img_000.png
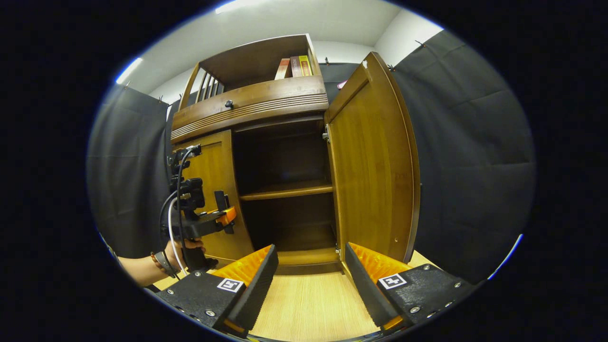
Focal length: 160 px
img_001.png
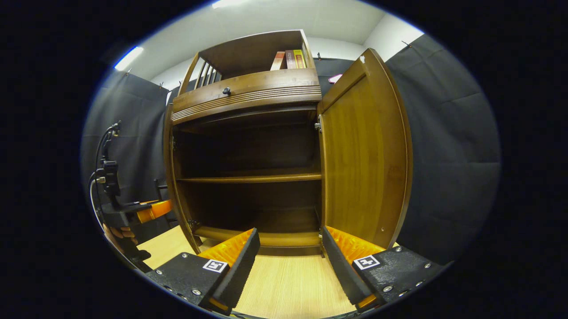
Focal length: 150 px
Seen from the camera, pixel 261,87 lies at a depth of 0.336 metres.
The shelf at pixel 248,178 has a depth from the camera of 0.369 metres.
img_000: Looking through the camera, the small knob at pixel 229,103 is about 0.331 metres away.
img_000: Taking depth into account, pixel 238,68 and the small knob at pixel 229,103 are 0.550 metres apart.
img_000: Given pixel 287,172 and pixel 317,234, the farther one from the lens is pixel 287,172.
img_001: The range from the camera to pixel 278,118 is 0.451 metres.
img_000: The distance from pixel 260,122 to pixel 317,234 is 0.512 metres.
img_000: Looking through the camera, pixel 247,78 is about 0.710 metres away.
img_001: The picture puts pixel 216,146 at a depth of 0.695 metres.
